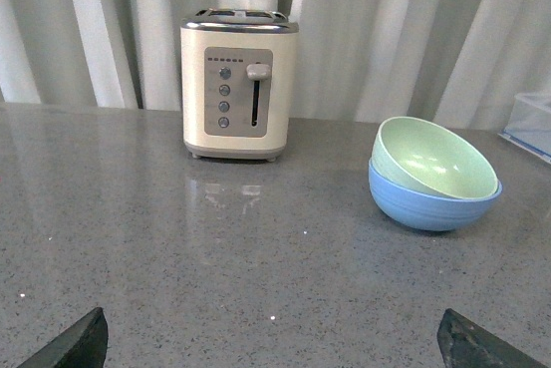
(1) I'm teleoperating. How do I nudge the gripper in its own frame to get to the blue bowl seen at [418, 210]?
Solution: Right: 0.176m / down: 0.102m / forward: 0.275m.
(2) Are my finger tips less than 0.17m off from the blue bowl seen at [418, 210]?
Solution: No.
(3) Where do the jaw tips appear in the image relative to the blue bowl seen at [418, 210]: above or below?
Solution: Below.
